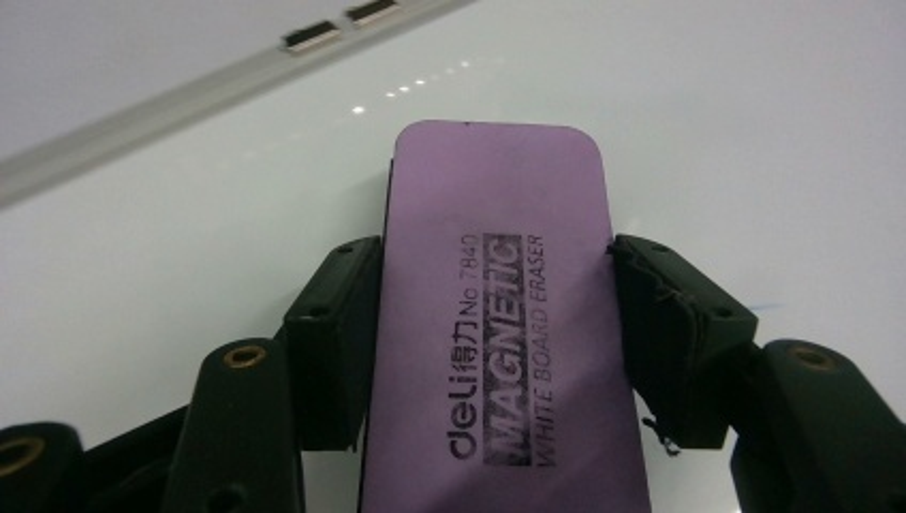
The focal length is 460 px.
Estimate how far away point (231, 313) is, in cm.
12.2
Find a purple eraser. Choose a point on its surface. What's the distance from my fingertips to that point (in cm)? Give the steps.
Where the fingertips would meet: at (495, 283), depth ≈ 11.2 cm
Purple eraser: at (505, 424), depth ≈ 7.6 cm
Ahead = object depth - fingertip depth = 7.6 - 11.2 = -3.6 cm
Right of the fingertips ≈ -0.2 cm
Down from the fingertips ≈ 2.1 cm
Total distance = √(ahead² + right² + down²) = √((-3.6)² + (-0.2)² + 2.1²) = 4.2 cm
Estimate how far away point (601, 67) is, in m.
0.162
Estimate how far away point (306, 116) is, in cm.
15.0
